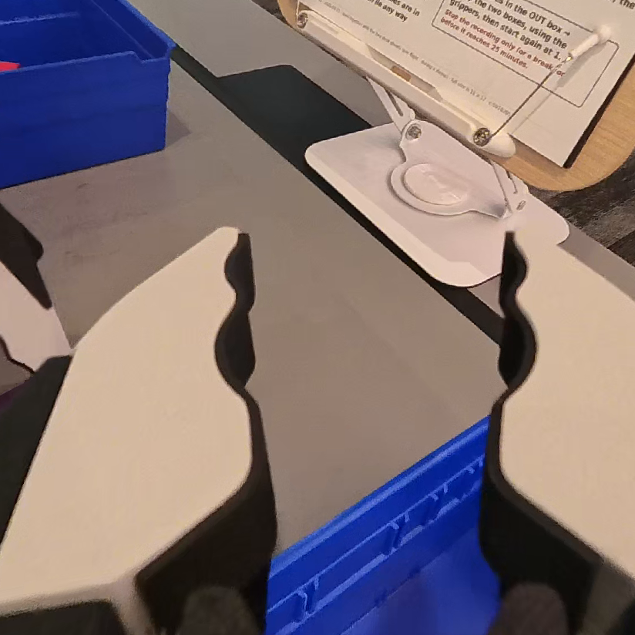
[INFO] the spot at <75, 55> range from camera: 66.3cm
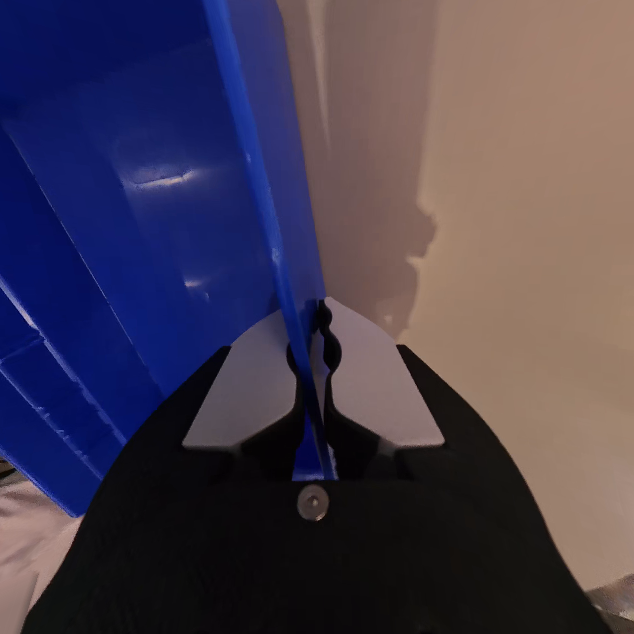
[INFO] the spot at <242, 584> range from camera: 4.1cm
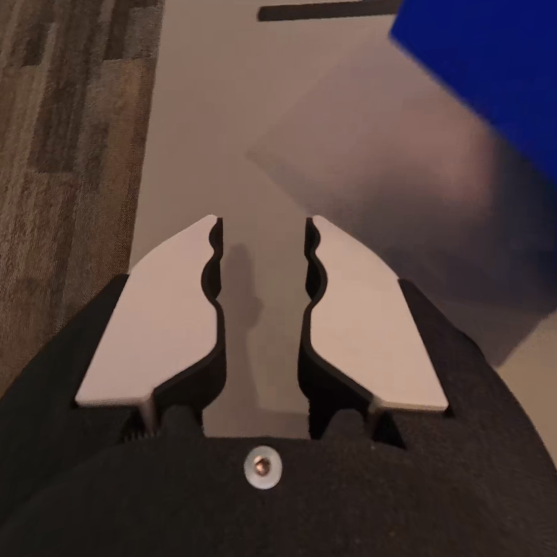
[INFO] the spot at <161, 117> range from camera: 38.9cm
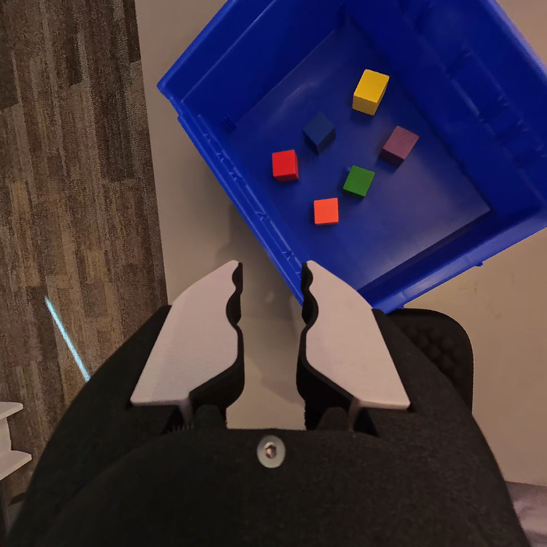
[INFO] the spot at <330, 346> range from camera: 7.7cm
